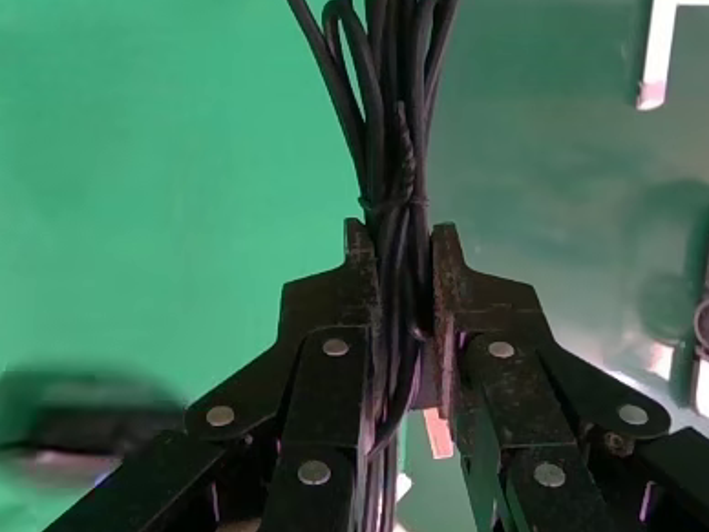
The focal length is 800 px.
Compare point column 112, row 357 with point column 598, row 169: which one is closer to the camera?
Point column 112, row 357.

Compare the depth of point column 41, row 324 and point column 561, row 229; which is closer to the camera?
Point column 41, row 324.

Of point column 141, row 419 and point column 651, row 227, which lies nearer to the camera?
Point column 141, row 419.

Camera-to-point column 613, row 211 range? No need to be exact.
About 604 millimeters.

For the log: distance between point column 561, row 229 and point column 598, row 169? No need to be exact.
About 53 millimeters.

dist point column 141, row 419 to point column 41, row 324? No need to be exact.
About 81 millimeters.

